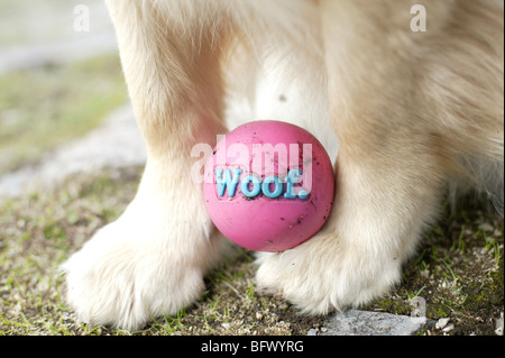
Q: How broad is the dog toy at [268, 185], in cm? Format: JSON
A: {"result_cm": 6.9}
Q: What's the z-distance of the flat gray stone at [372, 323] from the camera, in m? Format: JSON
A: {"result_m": 0.430}
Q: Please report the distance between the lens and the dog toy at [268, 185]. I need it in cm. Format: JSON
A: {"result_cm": 42.3}
